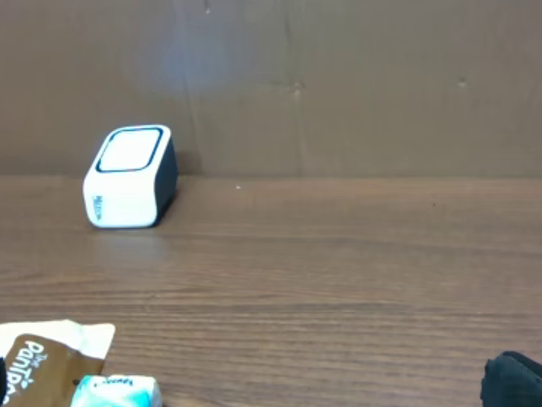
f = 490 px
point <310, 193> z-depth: 60.5 centimetres
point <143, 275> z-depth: 47.8 centimetres
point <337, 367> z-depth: 34.5 centimetres
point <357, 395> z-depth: 32.1 centimetres
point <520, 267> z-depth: 42.4 centimetres
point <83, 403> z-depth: 29.7 centimetres
